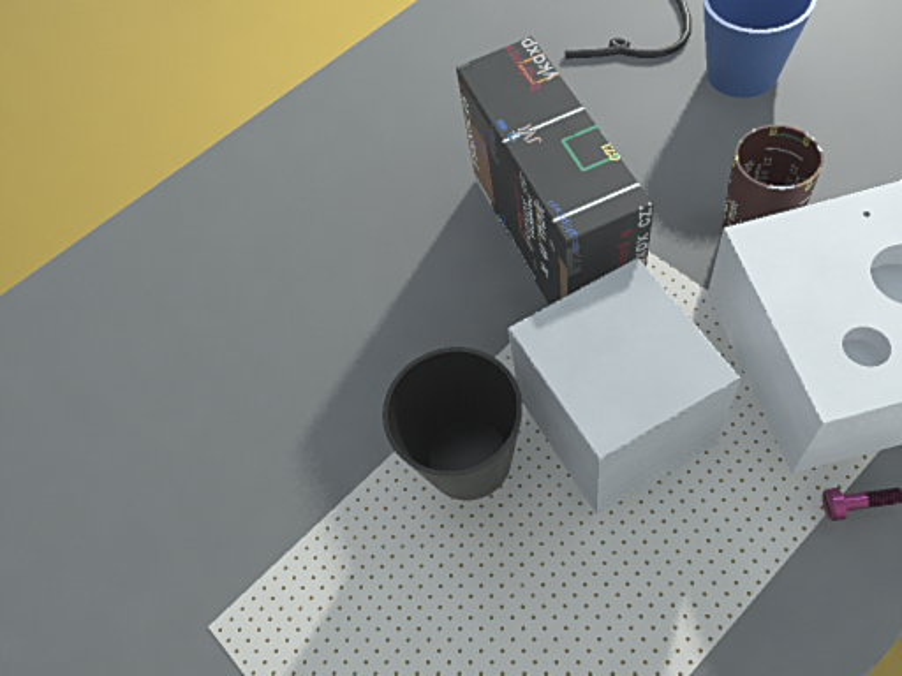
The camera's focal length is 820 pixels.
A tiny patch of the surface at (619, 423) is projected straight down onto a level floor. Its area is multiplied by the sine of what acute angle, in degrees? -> 90
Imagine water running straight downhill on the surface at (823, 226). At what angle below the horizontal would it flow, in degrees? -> 0
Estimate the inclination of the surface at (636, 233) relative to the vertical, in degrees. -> 0
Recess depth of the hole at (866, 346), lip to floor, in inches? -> 0.6
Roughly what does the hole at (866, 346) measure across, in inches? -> 1.0
